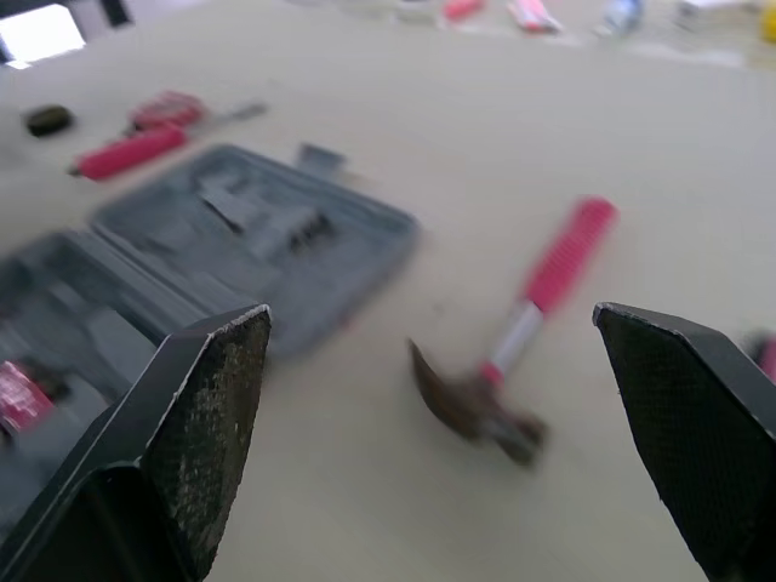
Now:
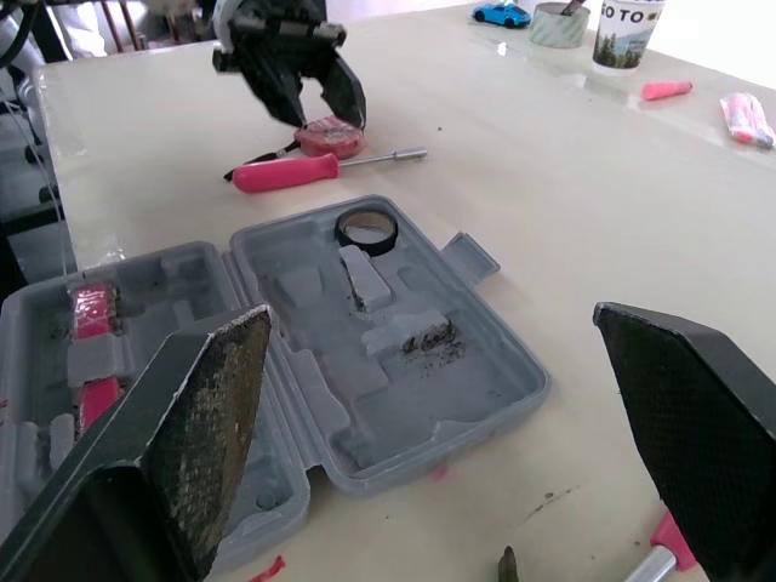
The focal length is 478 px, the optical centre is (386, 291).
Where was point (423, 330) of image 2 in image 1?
[301, 227]
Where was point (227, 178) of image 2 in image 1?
[72, 173]
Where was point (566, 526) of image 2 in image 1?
[461, 323]
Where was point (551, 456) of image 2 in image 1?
[435, 282]
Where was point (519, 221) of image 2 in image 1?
[362, 130]
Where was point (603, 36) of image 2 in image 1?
out of view
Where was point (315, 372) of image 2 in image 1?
[209, 287]
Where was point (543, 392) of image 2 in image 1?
[412, 232]
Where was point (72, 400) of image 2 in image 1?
out of view
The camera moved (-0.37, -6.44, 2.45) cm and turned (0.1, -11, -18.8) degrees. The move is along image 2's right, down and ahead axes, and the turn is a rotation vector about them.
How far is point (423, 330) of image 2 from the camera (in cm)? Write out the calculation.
Match in image 1: (301, 227)
Lens distortion: small
Corrected for the turn = (301, 227) rotated by (-0.1, 11, 18.8) degrees = (417, 220)
Parallax in y = 220 - 330 = -110 px
Pixels from centre = 220 - 291 = -71 px
Depth = (focal length * move down - pixels from centre * move ahead) / parallax = (478 * (-6.44) - (-71) * 2.45) / (-110) = (-3078.32 - (-173.95)) / (-110) = -2904.37 / (-110) = 26.4 cm
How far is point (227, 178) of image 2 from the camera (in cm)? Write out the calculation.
Match in image 1: (72, 173)
Lens distortion: small
Corrected for the turn = (72, 173) rotated by (-0.1, 11, 18.8) degrees = (236, 112)
Parallax in y = 112 - 178 = -66 px
Pixels from centre = 112 - 291 = -179 px
Depth = (focal length * move down - pixels from centre * move ahead) / parallax = (478 * (-6.44) - (-179) * 2.45) / (-66) = (-3078.32 - (-438.55)) / (-66) = -2639.77 / (-66) = 40.0 cm
